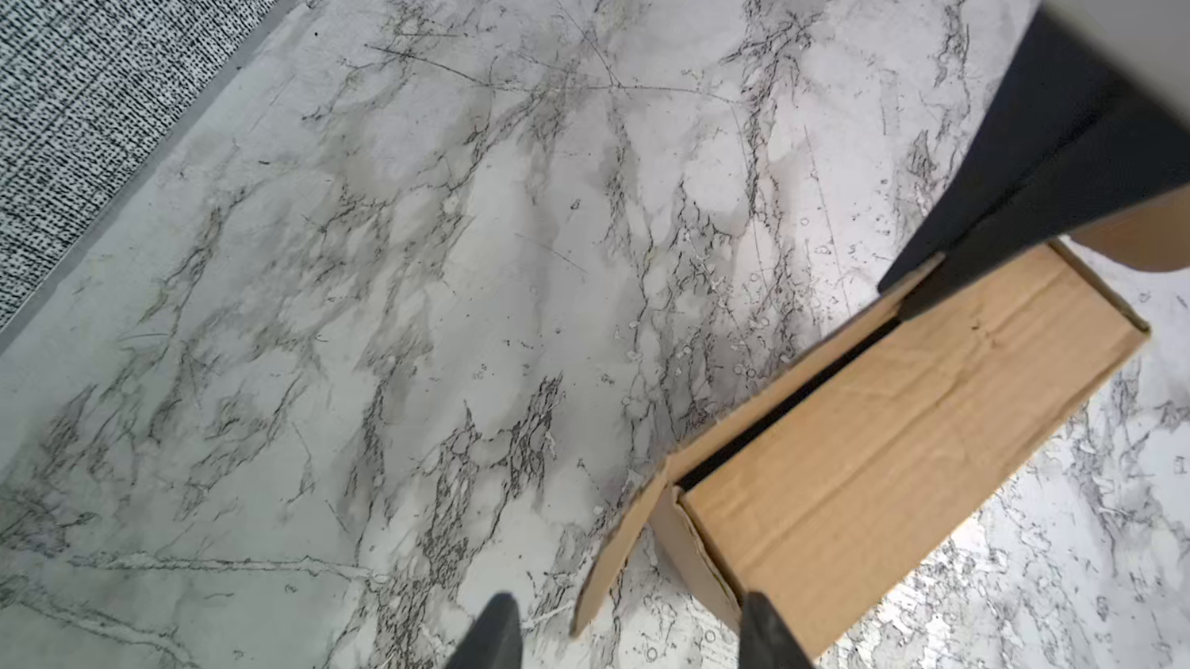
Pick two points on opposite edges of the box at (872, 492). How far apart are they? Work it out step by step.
Real span: about 5.8 cm
Edges: (771, 383), (928, 553)
Span in pixels = sqrt((928 - 771)^2 + (553 - 383)^2) = 231 px
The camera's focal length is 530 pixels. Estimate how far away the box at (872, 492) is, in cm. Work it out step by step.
Distance = focal length * real span / span in pixels = 530 * 5.8 / 231 = 13.3 cm
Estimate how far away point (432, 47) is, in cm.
39.7
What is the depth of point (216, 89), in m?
0.380
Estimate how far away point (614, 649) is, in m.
0.264
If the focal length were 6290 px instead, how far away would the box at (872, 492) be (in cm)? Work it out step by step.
Distance = focal length * real span / span in pixels = 6290 * 5.8 / 231 = 157.9 cm
